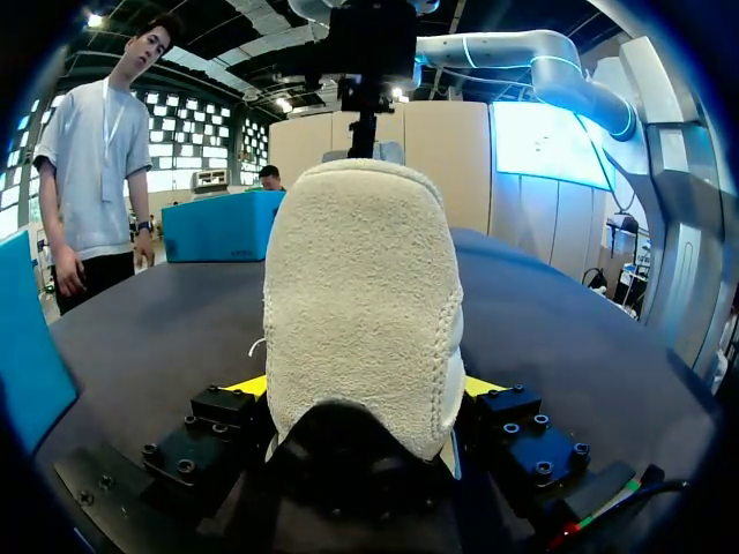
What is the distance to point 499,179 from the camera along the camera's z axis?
183.7cm

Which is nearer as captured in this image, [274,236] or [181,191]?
[274,236]

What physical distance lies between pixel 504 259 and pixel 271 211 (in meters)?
0.529

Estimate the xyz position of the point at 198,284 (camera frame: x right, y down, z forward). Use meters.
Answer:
(-0.275, 0.003, 0.328)

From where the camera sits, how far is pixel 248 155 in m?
5.471

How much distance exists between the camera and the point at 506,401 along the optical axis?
0.215 ft

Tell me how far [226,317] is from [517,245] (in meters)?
2.427

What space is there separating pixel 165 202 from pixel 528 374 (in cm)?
663.2

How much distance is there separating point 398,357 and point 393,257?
0.027 metres

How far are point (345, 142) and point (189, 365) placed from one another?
8.272 feet

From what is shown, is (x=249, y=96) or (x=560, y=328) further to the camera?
(x=249, y=96)

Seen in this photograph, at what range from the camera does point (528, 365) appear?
0.158 m

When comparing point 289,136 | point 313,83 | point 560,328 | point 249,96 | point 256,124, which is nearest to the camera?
point 313,83

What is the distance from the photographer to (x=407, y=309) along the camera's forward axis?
0.210 feet

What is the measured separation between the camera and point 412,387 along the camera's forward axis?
0.202 ft

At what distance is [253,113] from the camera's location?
509.4 cm

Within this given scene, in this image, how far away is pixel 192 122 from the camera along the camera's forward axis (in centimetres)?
401.6

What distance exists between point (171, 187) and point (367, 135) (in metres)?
6.588

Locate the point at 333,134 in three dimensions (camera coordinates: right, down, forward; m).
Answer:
(-0.358, -1.544, 2.191)

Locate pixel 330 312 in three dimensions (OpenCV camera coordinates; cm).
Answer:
(-1.0, 0.8, 6.4)

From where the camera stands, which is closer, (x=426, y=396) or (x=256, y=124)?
(x=426, y=396)

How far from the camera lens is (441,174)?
1.995 m

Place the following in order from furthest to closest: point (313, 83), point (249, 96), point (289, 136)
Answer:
point (249, 96) > point (289, 136) > point (313, 83)
